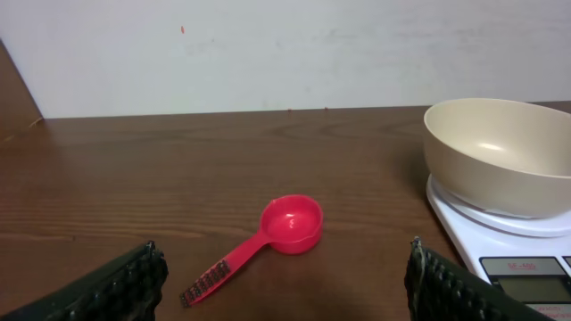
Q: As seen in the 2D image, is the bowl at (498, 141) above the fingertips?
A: Yes.
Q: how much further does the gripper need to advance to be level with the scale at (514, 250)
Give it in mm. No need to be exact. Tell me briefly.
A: Around 127 millimetres to go.
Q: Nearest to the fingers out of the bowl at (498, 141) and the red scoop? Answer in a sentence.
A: The red scoop is the closer one.
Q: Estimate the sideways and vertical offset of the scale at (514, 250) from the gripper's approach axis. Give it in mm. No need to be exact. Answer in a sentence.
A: You'd move 205 millimetres right and 114 millimetres down.
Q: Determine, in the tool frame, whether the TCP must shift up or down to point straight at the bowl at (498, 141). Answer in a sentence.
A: It's down in the gripper's frame.
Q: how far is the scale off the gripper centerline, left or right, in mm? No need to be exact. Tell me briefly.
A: Looks like 205 millimetres right.
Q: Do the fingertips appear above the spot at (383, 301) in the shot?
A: Yes.
